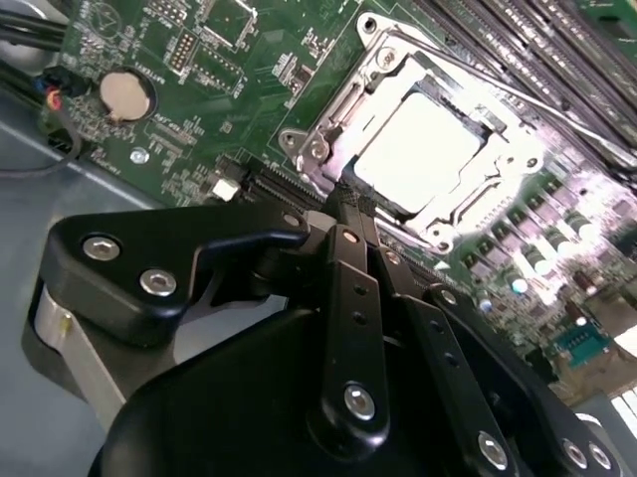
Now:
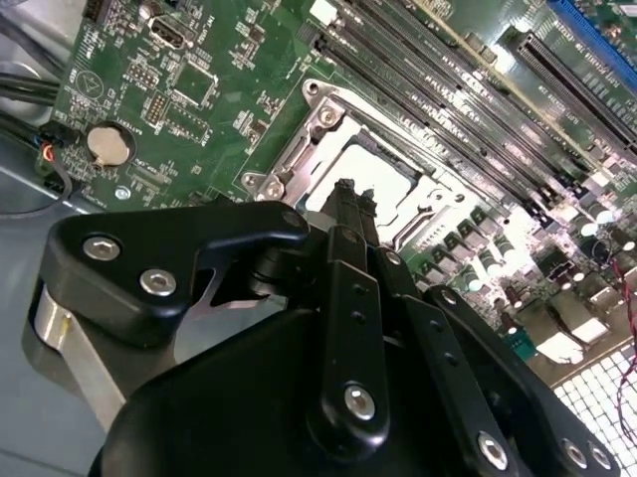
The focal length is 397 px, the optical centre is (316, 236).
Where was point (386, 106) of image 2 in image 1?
[455, 48]
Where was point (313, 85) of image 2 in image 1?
[369, 22]
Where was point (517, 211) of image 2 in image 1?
[597, 179]
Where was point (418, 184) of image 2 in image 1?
[487, 144]
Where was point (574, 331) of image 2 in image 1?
out of view
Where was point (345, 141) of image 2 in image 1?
[406, 89]
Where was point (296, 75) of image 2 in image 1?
[350, 7]
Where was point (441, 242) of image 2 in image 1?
[503, 218]
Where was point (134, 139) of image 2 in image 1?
[155, 90]
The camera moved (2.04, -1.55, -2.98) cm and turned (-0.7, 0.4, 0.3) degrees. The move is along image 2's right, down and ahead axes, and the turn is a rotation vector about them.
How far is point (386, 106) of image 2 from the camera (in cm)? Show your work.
Match in image 1: (455, 48)
Lens distortion: small
With the camera's turn undone = (455, 48) rotated by (0.7, -0.4, -0.3) degrees = (452, 42)
Shift in x = 452 - 386 = 66 px
Pixels from centre = 452 - 316 = 136 px
Depth = (focal length · move right - pixels from centre · move ahead) / shift = (397 · 2.04 - 136 · (-2.98)) / 66 = (809.88 - (-405.28)) / 66 = 1215.16 / 66 = 18.4 cm
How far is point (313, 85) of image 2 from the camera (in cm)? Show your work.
Match in image 1: (369, 22)
Lens distortion: small
With the camera's turn undone = (369, 22) rotated by (0.7, -0.4, -0.3) degrees = (365, 16)
Shift in y = 16 - 85 = -69 px
Pixels from centre = 16 - 236 = -220 px
Depth = (focal length · move down - pixels from centre · move ahead) / shift = (397 · (-1.55) - (-220) · (-2.98)) / (-69) = (-615.35 - 655.6) / (-69) = -1270.95 / (-69) = 18.4 cm
